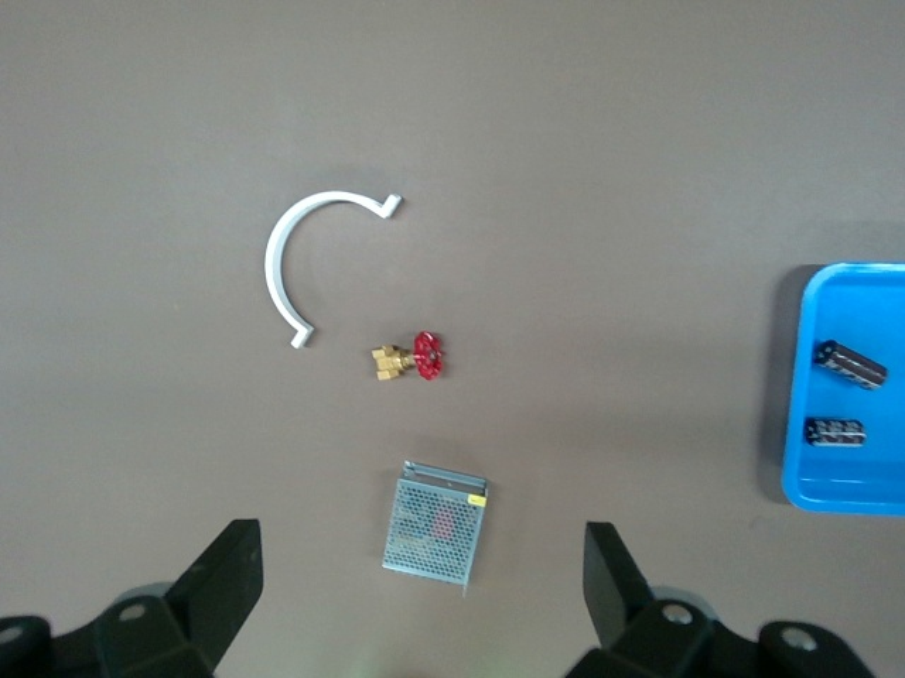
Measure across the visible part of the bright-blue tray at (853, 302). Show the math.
Physical size ≈ 26.4 cm
Edge pixels: (843, 263), (843, 512)
Apparent size = 512 - 263 = 249 px
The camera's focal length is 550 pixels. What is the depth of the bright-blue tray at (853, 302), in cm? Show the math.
Depth = focal length · physical size / apparent size = 550 · 26.4 / 249 = 58.3 cm
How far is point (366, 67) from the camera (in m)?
0.575
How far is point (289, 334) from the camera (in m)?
0.626
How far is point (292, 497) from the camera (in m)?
0.656
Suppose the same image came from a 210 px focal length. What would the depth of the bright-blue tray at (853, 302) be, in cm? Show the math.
Depth = focal length · physical size / apparent size = 210 · 26.4 / 249 = 22.3 cm
